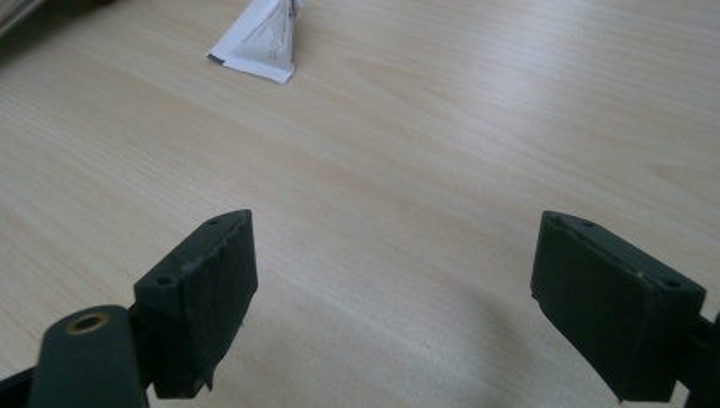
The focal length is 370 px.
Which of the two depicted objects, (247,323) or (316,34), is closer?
(247,323)

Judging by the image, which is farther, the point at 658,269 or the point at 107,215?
the point at 107,215

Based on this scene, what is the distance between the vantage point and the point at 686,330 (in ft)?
0.205

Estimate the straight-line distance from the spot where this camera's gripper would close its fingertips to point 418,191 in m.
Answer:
0.038

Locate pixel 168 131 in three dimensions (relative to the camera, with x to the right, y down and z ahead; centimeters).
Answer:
(-8.6, -3.2, 16.6)

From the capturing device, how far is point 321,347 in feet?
0.369

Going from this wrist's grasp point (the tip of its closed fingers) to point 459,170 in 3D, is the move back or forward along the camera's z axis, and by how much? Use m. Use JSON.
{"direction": "forward", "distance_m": 0.039}

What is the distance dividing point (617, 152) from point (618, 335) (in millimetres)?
116

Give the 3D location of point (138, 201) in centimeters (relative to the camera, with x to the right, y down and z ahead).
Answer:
(-8.7, -0.1, 14.4)

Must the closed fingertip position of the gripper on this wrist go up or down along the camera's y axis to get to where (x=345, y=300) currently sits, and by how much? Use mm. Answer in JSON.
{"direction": "down", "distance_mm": 25}

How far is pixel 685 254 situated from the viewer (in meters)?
0.129

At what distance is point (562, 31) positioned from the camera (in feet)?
0.684

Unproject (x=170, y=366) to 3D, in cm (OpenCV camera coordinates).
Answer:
(-3.4, 2.9, 6.6)

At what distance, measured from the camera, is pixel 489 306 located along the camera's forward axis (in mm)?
119

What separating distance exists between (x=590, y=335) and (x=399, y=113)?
12.1 centimetres

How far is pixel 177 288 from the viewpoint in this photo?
0.202 ft

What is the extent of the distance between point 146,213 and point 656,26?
0.282 m

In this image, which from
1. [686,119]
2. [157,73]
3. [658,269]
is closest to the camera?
[658,269]

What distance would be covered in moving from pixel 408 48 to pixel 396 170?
0.285ft

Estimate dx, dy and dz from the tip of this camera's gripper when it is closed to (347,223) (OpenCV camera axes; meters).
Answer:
(-0.013, 0.001, 0.025)

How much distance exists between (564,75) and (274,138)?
0.147 metres

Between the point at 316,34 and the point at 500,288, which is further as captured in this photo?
the point at 316,34

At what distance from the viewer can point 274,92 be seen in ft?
0.591

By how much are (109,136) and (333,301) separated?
0.129 m

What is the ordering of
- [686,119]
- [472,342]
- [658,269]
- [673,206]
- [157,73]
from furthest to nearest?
1. [157,73]
2. [686,119]
3. [673,206]
4. [472,342]
5. [658,269]

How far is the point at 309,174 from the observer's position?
0.494 ft

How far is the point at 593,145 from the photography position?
15.8cm
